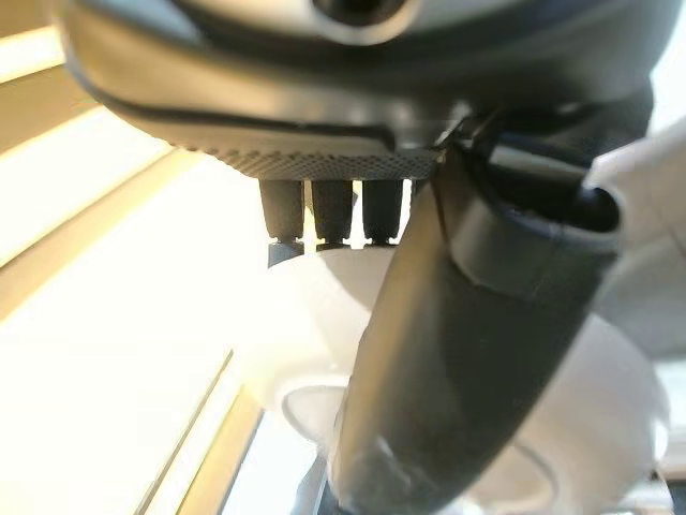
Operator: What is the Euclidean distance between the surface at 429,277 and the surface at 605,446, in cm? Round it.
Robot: ~14 cm
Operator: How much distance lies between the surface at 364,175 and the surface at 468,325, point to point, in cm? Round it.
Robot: ~4 cm
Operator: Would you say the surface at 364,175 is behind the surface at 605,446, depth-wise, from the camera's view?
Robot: No
